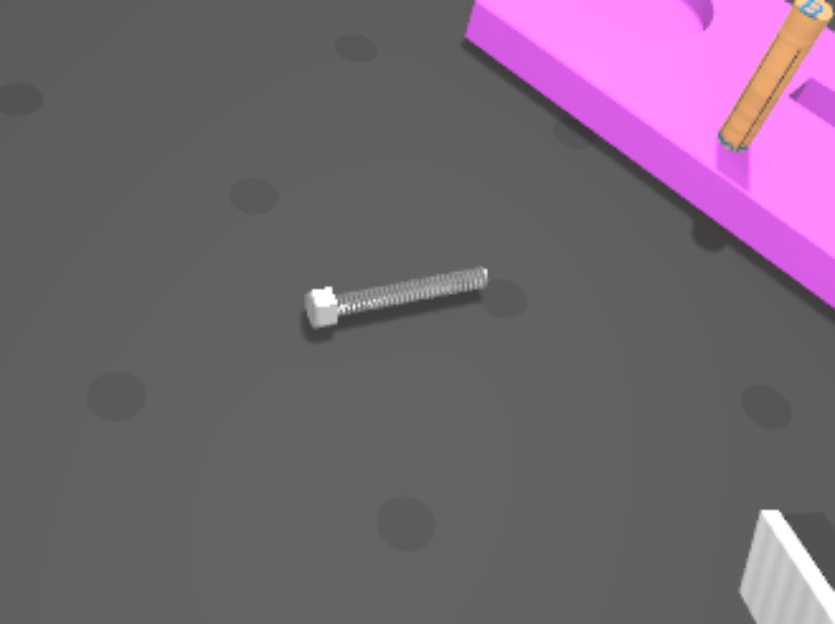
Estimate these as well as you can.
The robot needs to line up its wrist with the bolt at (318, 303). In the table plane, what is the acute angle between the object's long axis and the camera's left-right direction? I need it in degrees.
Approximately 22°.
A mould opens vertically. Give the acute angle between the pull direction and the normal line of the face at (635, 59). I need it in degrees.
Approximately 0°.
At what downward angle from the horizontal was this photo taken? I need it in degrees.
Approximately 50°.
